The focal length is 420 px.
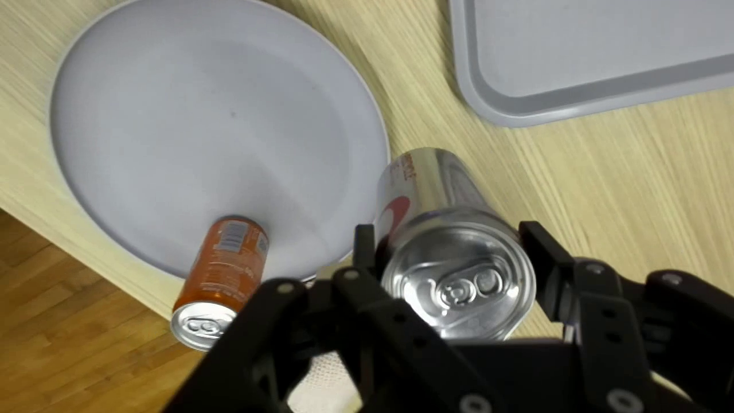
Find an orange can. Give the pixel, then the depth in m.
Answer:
(229, 258), 0.332 m

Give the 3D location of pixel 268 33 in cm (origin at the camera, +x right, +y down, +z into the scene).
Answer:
(-7.3, -11.9, 29.5)

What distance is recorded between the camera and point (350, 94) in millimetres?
321

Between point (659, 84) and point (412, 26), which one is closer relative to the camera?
point (412, 26)

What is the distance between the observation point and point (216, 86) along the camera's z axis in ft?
1.042

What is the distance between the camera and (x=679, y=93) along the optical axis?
32.8cm

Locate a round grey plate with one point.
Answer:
(201, 126)

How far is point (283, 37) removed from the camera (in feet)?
0.973

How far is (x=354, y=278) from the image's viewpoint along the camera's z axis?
11.7cm

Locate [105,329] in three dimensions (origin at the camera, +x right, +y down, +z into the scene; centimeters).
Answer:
(-91.6, 44.2, 144.7)

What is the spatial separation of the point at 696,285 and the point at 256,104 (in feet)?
0.966

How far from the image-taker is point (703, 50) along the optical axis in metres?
0.324

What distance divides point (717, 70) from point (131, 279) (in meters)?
0.545

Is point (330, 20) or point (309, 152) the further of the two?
point (309, 152)

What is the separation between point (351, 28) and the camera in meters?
0.305

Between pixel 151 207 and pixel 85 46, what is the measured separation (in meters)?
0.136

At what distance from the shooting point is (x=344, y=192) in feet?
1.215

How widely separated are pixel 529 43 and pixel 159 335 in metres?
1.561

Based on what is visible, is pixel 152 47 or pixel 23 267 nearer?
pixel 152 47
